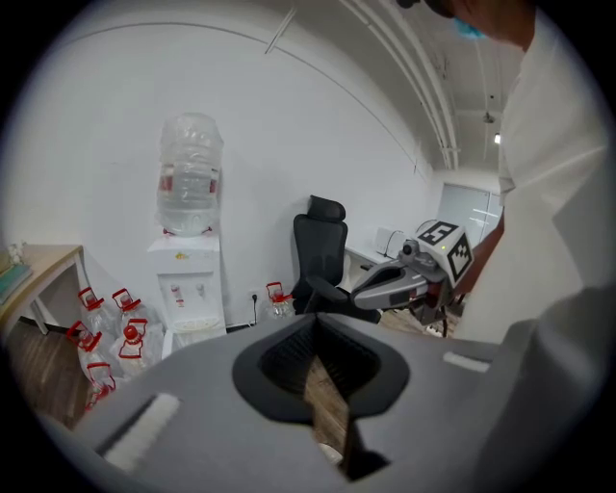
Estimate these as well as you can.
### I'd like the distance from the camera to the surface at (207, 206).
53.2 cm

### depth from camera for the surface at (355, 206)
133.5 cm

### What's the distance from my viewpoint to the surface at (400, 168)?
162.6 cm

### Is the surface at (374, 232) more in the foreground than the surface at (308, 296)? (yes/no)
no

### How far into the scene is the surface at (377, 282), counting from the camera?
21.9 cm

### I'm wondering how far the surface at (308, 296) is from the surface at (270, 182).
80.7 cm

